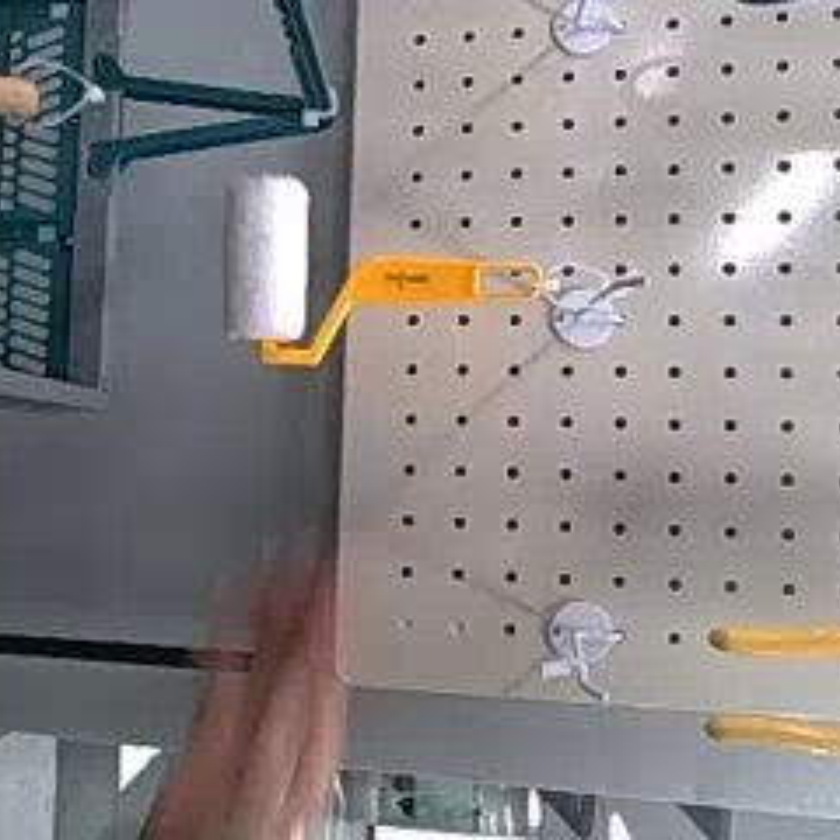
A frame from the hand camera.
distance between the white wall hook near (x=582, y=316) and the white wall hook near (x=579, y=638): 7.0 inches.
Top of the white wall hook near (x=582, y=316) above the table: 1.3 inches.
